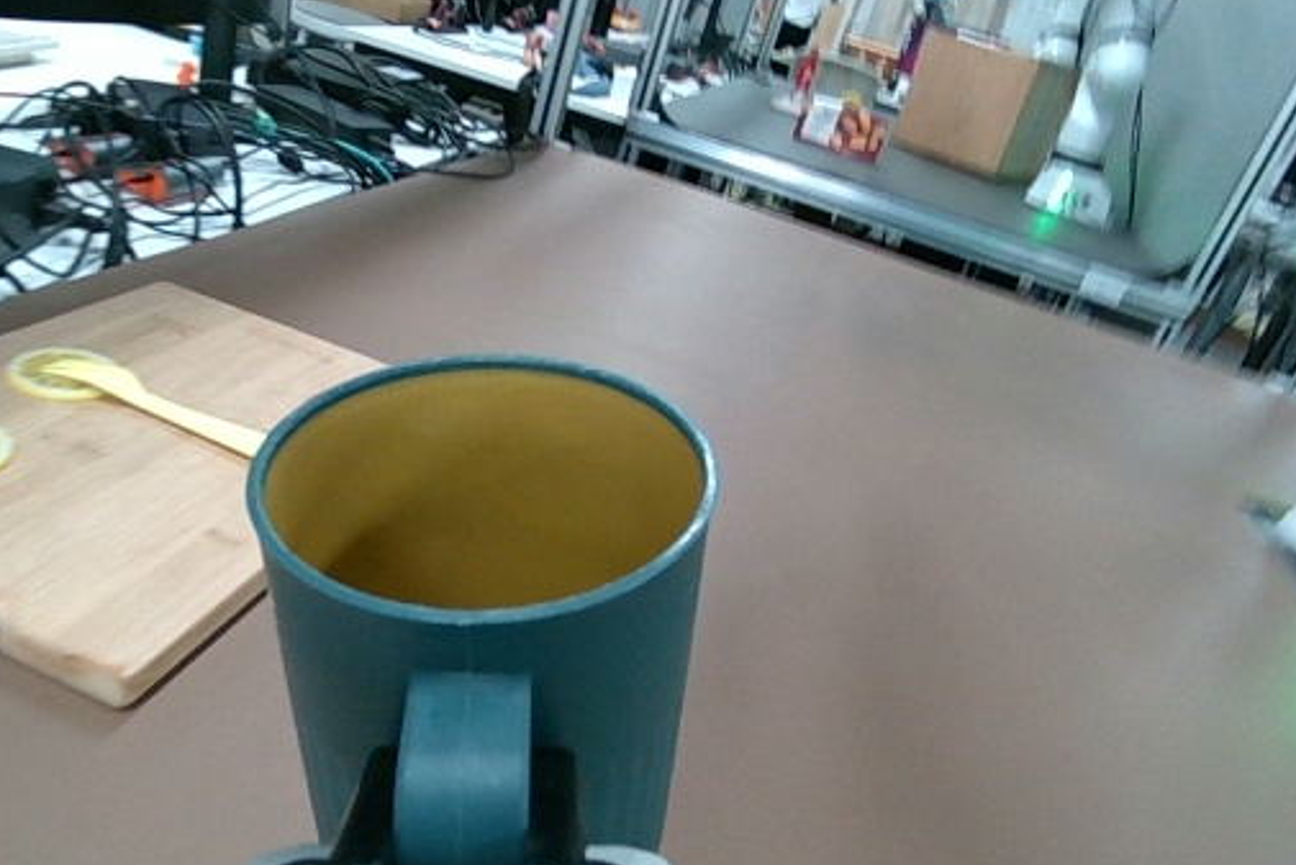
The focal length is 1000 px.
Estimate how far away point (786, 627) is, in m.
0.543
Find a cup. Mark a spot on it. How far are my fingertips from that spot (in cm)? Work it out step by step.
Where the fingertips would meet: pixel (469, 805), depth ≈ 16.4 cm
Cup: pixel (481, 527), depth ≈ 20.0 cm
Ahead = object depth - fingertip depth = 20.0 - 16.4 = 3.6 cm
Right of the fingertips ≈ 0.0 cm
Down from the fingertips ≈ -4.3 cm
Distance = sqrt(ahead^2 + right^2 + down^2) = sqrt(3.6^2 + 0.0^2 + (-4.3)^2) = 5.6 cm
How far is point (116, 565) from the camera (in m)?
0.422
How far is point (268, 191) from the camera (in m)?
1.030
